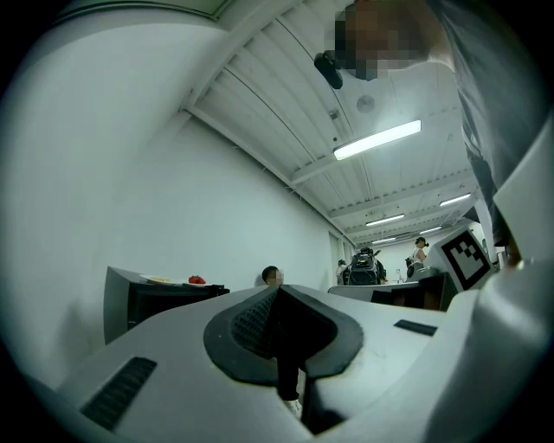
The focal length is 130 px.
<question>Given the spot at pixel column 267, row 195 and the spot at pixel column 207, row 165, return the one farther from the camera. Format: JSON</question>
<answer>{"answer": "spot at pixel column 267, row 195"}</answer>
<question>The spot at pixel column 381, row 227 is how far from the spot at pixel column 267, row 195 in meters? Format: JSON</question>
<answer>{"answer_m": 4.45}</answer>
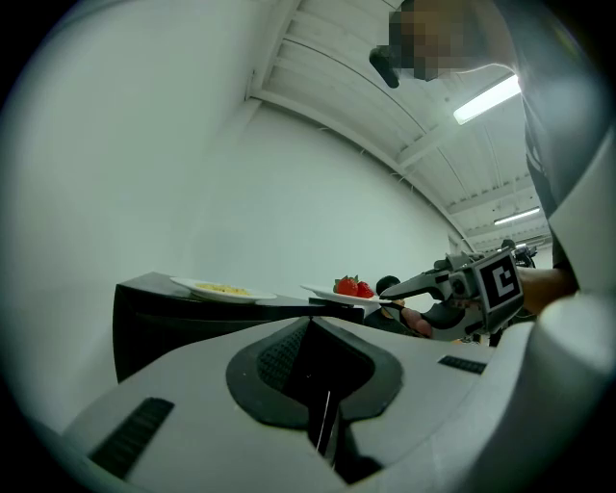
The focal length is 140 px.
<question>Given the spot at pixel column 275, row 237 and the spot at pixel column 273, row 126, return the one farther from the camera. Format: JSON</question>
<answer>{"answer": "spot at pixel column 273, row 126"}</answer>
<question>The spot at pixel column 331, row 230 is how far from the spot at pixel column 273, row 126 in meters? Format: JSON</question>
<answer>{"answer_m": 1.14}</answer>
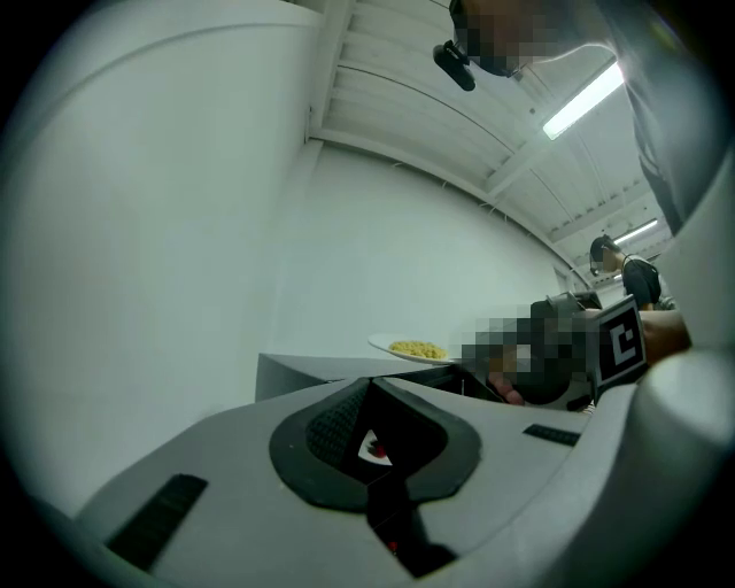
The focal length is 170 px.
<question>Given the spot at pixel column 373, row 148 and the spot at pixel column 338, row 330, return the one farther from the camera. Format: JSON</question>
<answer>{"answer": "spot at pixel column 373, row 148"}</answer>
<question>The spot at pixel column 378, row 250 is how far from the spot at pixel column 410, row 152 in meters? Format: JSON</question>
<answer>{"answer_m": 1.10}</answer>
